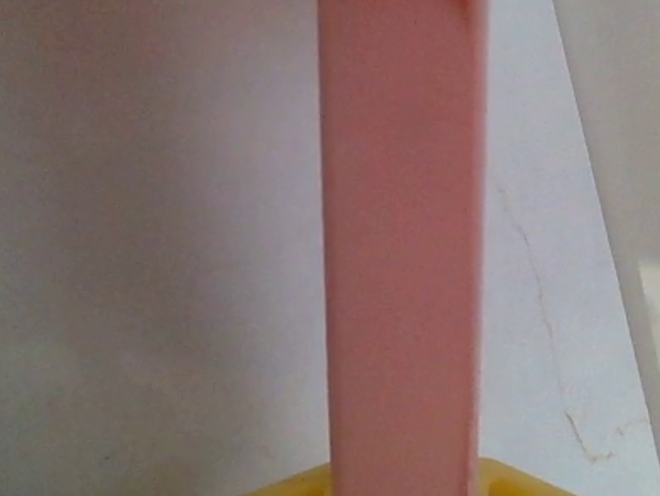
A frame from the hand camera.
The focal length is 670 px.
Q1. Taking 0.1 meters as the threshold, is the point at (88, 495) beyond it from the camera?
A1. No

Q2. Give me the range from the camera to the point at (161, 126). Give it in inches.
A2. Approx. 3.5 inches

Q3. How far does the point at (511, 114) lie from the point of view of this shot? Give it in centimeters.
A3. Approx. 17.2 centimeters

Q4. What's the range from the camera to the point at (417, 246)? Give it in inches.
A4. Approx. 2.1 inches

